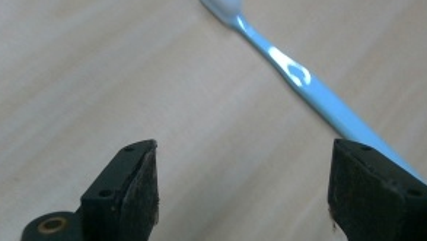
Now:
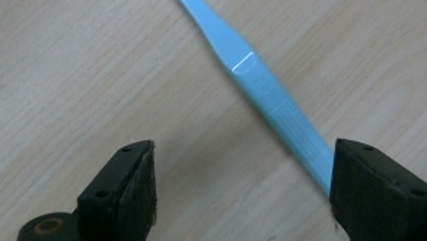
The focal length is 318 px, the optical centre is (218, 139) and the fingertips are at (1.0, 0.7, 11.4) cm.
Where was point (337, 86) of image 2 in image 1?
[379, 102]
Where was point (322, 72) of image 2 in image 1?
[366, 95]
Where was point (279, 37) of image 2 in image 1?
[329, 69]
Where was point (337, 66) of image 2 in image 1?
[375, 89]
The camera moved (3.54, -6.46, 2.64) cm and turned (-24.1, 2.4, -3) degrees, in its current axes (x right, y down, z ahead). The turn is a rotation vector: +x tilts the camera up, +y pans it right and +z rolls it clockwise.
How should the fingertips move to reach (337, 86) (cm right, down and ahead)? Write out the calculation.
Same point in image 1: (379, 102)
Lens distortion: small
With the camera's turn undone = (379, 102) rotated by (24.1, -2.4, 3) degrees = (390, -37)
Disparity in y = -37 − 86 = -123 px
Pixels from centre = -37 − 139 = -176 px
Depth = (focal length × move down − pixels from centre × move ahead) / disparity = (318 × (-6.46) − (-176) × 2.64) / (-123) = (-2054.28 − (-464.64)) / (-123) = -1589.64 / (-123) = 12.9 cm
Right of the camera = (x − centre x) × depth / focal length = (337 − 218) × 12.9 / 318 = 4.8 cm
Down from the camera = (y − centre y) × depth / focal length = (86 − 139) × 12.9 / 318 = -2.2 cm
From the fingertips = (right, down, depth) − fingertips = (4.8, -2.2, 12.9) − (1.0, 0.7, 11.4) = (3.8, -2.9, 1.5) cm
Is that point where the fingertips would close? no
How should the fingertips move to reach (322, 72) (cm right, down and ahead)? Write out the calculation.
Same point in image 1: (366, 95)
Lens distortion: small
With the camera's turn undone = (366, 95) rotated by (24.1, -2.4, 3) degrees = (378, -47)
Disparity in y = -47 − 72 = -119 px
Pixels from centre = -47 − 139 = -186 px
Depth = (focal length × move down − pixels from centre × move ahead) / disparity = (318 × (-6.46) − (-186) × 2.64) / (-119) = (-2054.28 − (-491.04)) / (-119) = -1563.24 / (-119) = 13.1 cm
Right of the camera = (x − centre x) × depth / focal length = (322 − 218) × 13.1 / 318 = 4.3 cm
Down from the camera = (y − centre y) × depth / focal length = (72 − 139) × 13.1 / 318 = -2.8 cm
From the fingertips = (right, down, depth) − fingertips = (4.3, -2.8, 13.1) − (1.0, 0.7, 11.4) = (3.3, -3.5, 1.7) cm
Is that point where the fingertips would close? no
